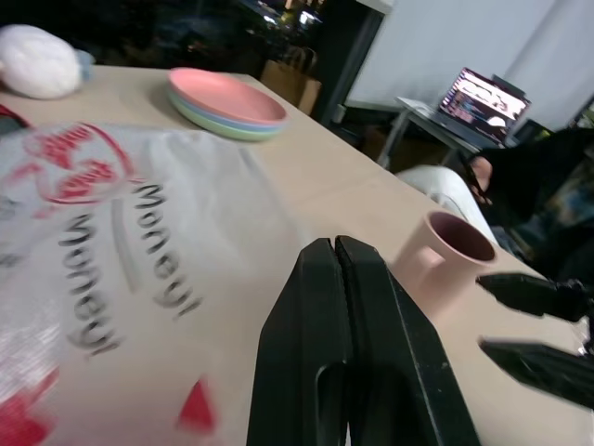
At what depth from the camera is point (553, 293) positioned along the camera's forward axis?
0.777 feet

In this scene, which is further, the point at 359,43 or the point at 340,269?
the point at 359,43

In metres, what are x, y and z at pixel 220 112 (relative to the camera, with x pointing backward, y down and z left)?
(-0.490, -0.148, 0.102)

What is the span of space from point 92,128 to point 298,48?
40.80 inches

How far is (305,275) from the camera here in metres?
0.072

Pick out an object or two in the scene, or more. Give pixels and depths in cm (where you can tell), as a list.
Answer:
- plastic bag (110,280)
- mug (445,260): 31.9 cm

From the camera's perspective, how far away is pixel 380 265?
7.7cm

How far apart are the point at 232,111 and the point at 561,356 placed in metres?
0.527

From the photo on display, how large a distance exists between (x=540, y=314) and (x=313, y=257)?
239mm

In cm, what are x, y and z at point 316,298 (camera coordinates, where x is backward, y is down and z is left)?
(-6.7, 1.4, -0.4)

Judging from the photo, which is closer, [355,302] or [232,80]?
[355,302]

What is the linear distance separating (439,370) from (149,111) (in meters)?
0.528

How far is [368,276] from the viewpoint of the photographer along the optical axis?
0.238 ft

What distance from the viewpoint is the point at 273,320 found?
0.069 m

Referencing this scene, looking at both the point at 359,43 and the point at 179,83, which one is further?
the point at 359,43

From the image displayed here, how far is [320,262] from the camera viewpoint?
0.076m

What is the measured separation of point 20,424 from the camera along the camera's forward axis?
137mm

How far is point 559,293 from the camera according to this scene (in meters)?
0.235
